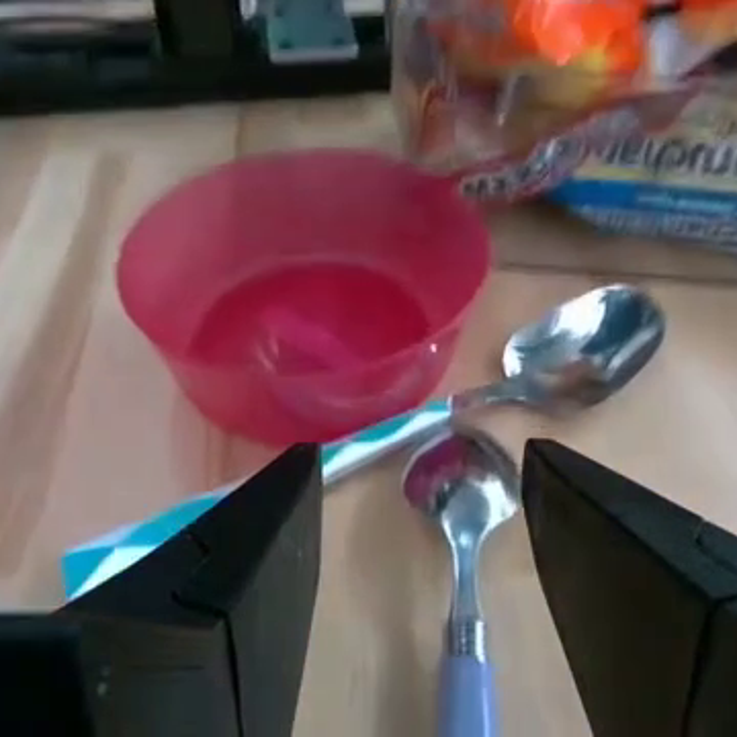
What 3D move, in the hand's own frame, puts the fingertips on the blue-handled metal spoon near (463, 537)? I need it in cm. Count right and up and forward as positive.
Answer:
[1.3, -5.2, 5.9]
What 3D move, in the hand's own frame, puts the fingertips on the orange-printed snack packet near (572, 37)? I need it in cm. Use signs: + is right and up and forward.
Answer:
[5.1, 7.9, 13.8]
